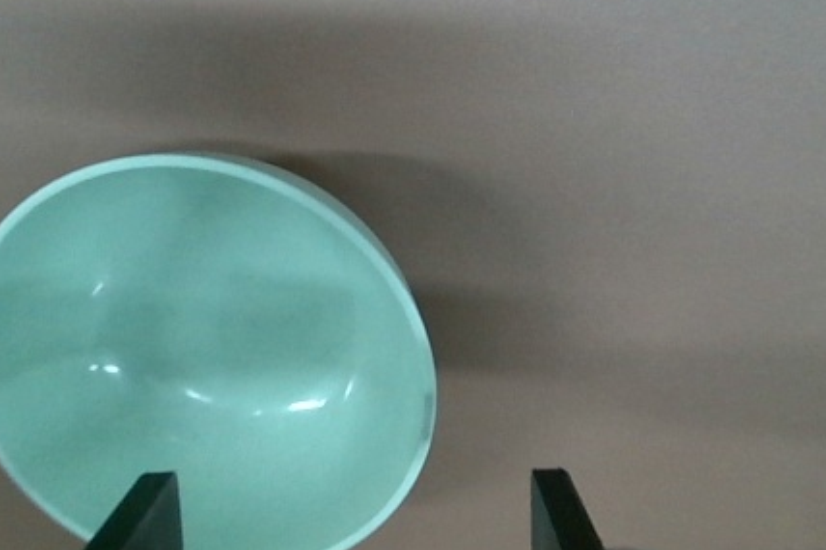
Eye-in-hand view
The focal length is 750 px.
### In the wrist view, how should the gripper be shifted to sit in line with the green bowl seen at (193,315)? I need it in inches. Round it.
2in left / 1in up

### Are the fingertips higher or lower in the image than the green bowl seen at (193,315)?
lower

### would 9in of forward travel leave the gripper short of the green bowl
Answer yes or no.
no

